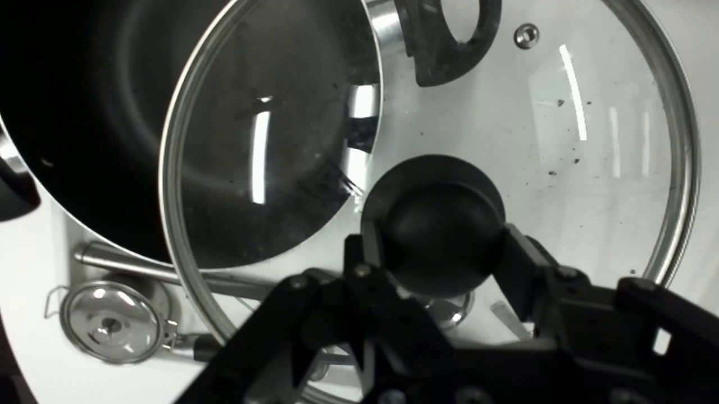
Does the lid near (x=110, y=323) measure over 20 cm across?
nope
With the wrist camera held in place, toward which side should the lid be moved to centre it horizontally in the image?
right
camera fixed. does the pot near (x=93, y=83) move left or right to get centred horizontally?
right
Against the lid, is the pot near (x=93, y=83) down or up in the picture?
up
